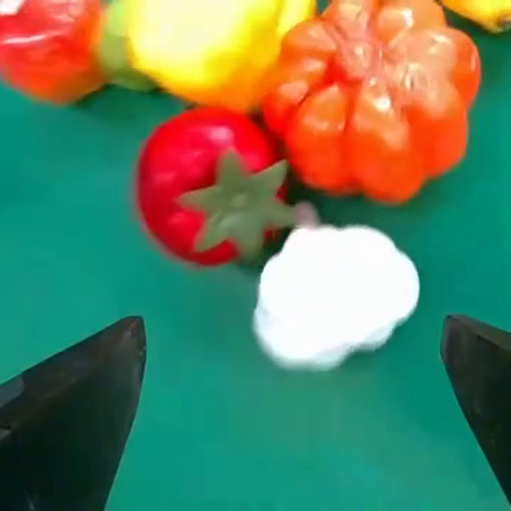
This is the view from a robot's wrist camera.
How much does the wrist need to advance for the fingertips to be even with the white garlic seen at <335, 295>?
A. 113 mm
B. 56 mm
B
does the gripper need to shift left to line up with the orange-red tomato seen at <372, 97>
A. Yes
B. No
B
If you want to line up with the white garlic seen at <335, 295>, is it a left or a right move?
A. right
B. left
A
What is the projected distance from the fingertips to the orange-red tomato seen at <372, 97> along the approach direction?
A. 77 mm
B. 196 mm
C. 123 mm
A
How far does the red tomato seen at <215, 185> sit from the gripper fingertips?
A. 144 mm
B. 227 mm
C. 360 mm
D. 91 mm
D
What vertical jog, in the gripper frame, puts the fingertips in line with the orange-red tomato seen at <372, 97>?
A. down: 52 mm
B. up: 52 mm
B
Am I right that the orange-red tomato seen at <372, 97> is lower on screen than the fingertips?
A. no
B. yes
A
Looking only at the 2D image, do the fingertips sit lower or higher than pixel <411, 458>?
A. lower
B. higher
B
